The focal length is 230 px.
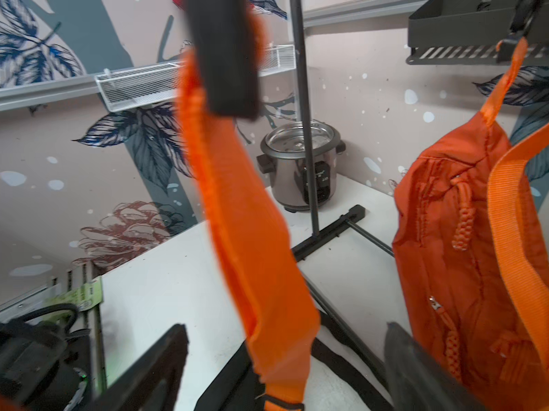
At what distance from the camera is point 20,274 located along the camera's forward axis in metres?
0.54

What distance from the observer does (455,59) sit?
0.32m

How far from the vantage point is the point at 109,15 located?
47.0 centimetres

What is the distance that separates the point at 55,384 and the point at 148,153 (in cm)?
44.2

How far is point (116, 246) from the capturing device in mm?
639

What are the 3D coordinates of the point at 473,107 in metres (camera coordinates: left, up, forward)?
(-0.403, 0.185, 0.445)

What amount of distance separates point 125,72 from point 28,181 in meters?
0.28

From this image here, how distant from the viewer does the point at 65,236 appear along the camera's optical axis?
0.56 meters

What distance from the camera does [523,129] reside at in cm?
39.9

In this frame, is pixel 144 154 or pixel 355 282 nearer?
pixel 355 282

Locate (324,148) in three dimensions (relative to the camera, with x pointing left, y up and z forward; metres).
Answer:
(-0.116, 0.122, 0.525)

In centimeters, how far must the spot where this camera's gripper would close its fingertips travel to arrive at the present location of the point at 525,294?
18.1

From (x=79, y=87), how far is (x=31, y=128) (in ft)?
0.39

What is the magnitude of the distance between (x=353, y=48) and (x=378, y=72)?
0.09 metres

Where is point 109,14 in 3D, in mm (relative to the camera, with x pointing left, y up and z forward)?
(326, 353, 469)

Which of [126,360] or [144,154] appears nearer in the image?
[126,360]

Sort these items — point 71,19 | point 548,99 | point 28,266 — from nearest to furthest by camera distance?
point 548,99, point 71,19, point 28,266

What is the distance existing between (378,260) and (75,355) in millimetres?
578

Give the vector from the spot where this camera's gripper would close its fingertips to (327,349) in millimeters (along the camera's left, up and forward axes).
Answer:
(-78, -162, 266)

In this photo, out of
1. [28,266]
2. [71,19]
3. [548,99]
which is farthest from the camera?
[28,266]

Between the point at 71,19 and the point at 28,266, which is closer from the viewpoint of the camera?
the point at 71,19

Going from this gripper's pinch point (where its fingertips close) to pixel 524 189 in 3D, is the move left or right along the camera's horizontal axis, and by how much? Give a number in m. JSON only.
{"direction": "right", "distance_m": 0.195}

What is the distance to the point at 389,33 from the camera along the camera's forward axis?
1.674 ft

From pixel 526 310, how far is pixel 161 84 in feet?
2.10

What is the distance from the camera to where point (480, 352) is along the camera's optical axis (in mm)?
237

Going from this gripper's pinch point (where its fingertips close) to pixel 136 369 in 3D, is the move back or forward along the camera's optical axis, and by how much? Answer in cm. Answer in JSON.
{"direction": "back", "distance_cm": 2.4}

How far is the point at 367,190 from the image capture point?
0.68 meters
